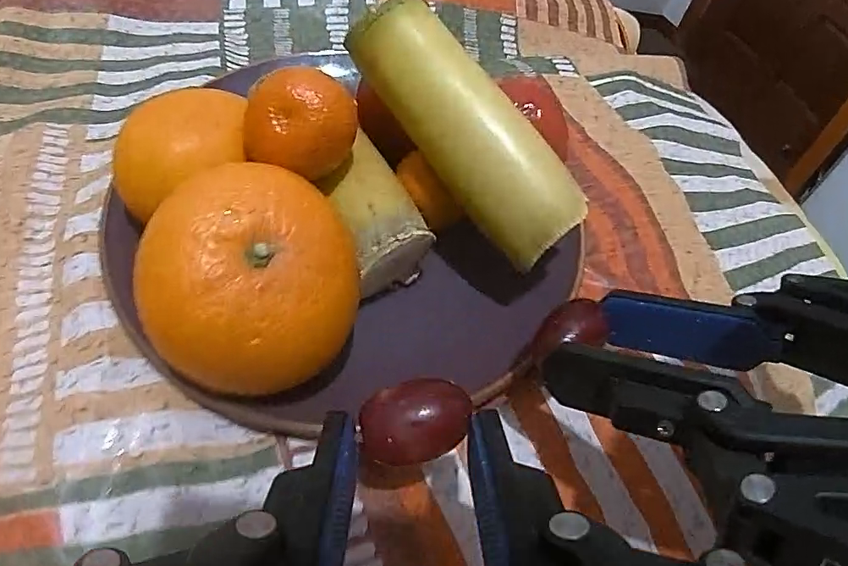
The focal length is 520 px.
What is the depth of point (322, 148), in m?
0.152
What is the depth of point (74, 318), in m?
0.157
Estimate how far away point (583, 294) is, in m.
0.197
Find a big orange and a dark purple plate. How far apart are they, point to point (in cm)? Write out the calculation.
Big orange: pixel (246, 263), depth ≈ 12.2 cm
Dark purple plate: pixel (463, 324), depth ≈ 18.3 cm
Difference in the image plane ≈ 6.1 cm
Depth difference = 18.3 − 12.2 = 6.1 cm
Straight-line distance = √(difference in the image plane² + depth difference²) = √(6.1² + 6.1²) = 8.6 cm
